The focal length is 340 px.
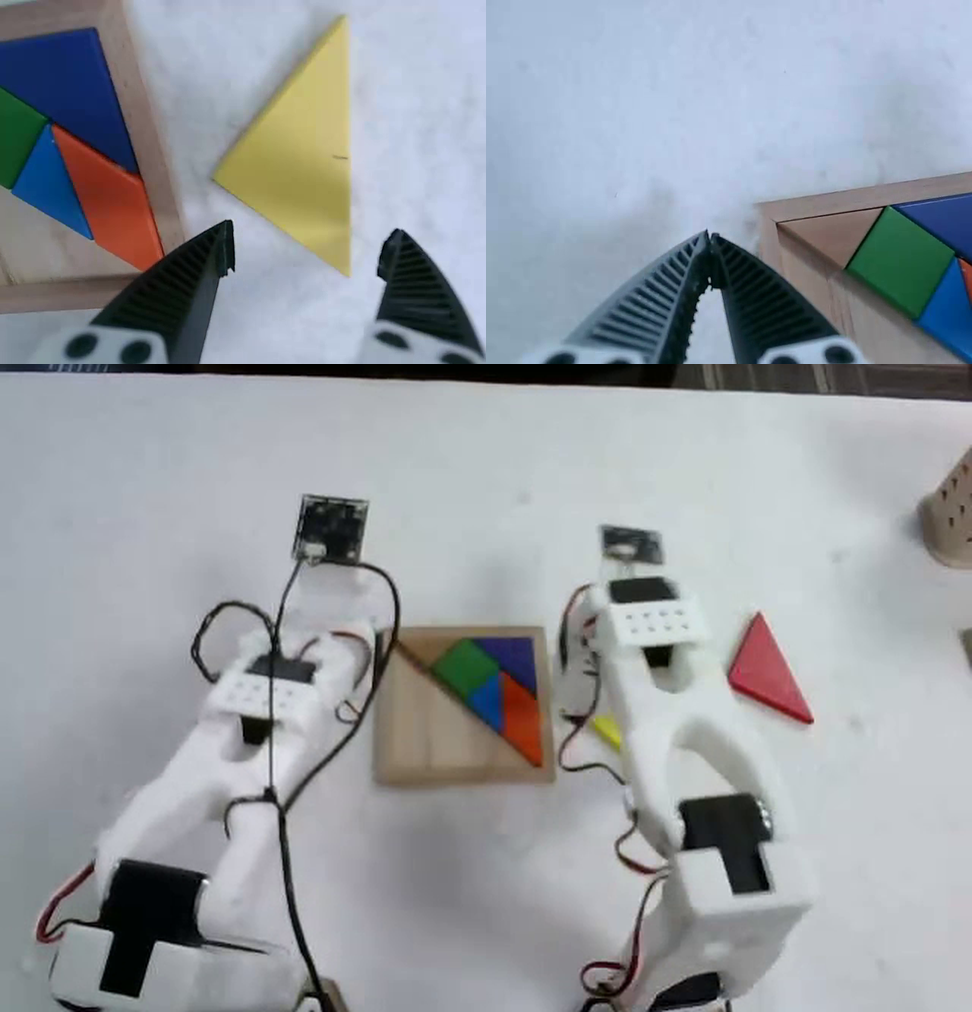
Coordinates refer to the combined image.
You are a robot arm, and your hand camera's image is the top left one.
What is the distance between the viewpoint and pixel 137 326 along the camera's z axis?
0.269 feet

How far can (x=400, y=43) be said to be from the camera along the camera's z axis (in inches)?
4.14

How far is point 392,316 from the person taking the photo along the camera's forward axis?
0.08 metres

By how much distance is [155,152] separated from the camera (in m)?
0.12

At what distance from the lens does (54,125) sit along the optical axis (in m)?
0.12

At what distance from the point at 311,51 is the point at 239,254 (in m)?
0.08

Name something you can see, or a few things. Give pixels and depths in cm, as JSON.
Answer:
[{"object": "yellow triangle", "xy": [304, 175], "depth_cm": 12.2}]

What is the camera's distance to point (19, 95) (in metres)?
0.11

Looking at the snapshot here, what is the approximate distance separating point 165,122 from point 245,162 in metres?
0.03

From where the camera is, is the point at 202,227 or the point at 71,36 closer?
the point at 71,36

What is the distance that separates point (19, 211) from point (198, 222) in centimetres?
7.6

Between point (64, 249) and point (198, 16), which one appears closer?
point (198, 16)

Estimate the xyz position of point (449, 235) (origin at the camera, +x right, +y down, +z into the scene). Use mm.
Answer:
(81, 23, 133)

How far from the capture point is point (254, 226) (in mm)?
139

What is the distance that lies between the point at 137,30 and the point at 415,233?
4.87 inches

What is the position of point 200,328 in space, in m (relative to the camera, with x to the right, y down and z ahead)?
(-0.011, 0.043, 0.098)

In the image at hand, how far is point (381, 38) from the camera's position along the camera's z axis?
0.10m

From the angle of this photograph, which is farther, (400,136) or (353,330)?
(353,330)
